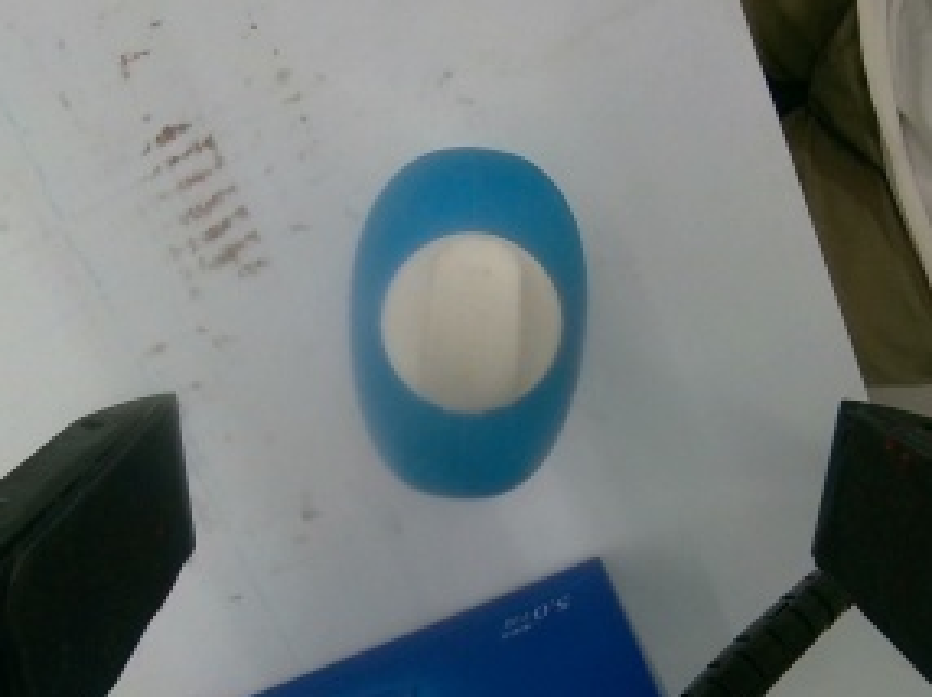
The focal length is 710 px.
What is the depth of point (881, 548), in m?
0.083
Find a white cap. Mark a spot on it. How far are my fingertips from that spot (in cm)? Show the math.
Where the fingertips would meet: at (491, 426), depth ≈ 11.4 cm
White cap: at (474, 324), depth ≈ 12.4 cm
Forward = object depth - fingertip depth = 12.4 - 11.4 = 1.0 cm
Right of the fingertips ≈ -0.2 cm
Down from the fingertips ≈ -1.7 cm
Distance = √(forward² + right² + down²) = √(1.0² + (-0.2)² + (-1.7)²) = 2.0 cm
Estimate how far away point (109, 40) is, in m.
0.304
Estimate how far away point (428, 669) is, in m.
0.315
